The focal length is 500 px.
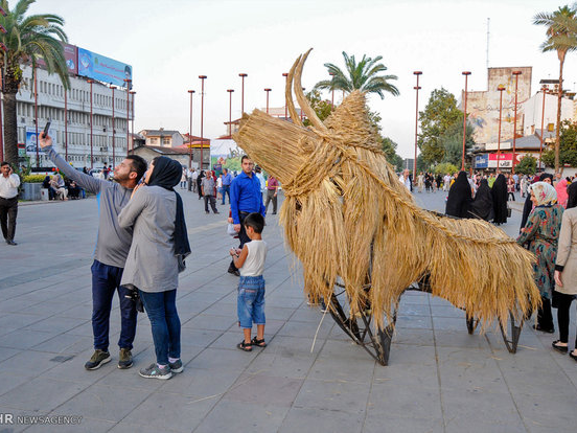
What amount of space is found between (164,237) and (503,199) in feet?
40.3

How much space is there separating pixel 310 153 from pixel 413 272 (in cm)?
126

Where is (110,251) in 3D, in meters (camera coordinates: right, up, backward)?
(-1.43, -0.28, -4.01)

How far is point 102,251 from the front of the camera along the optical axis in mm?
4016

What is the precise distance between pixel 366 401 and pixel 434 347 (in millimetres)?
1397

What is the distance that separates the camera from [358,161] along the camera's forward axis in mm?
3811

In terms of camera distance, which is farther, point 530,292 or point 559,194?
point 559,194

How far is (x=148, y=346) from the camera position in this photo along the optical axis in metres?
4.57

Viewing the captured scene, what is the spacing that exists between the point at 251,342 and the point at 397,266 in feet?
5.12

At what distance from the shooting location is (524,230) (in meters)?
5.13

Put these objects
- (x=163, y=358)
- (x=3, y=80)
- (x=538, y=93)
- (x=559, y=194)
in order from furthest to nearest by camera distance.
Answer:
(x=538, y=93) > (x=3, y=80) > (x=559, y=194) > (x=163, y=358)

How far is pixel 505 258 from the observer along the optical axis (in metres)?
4.16

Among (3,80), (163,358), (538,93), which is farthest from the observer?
(538,93)

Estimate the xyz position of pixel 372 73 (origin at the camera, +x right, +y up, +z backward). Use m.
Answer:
(5.16, 8.75, -30.64)

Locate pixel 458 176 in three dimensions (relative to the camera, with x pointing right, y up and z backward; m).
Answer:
(3.47, 0.82, -10.20)

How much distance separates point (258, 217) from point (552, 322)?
325 cm

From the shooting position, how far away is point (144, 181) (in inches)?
154

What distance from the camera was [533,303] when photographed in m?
4.39

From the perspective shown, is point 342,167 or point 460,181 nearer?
point 342,167

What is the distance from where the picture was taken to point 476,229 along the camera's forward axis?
14.0ft

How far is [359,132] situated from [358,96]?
300mm

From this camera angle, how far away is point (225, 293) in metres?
6.59

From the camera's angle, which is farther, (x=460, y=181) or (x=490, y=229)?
(x=460, y=181)
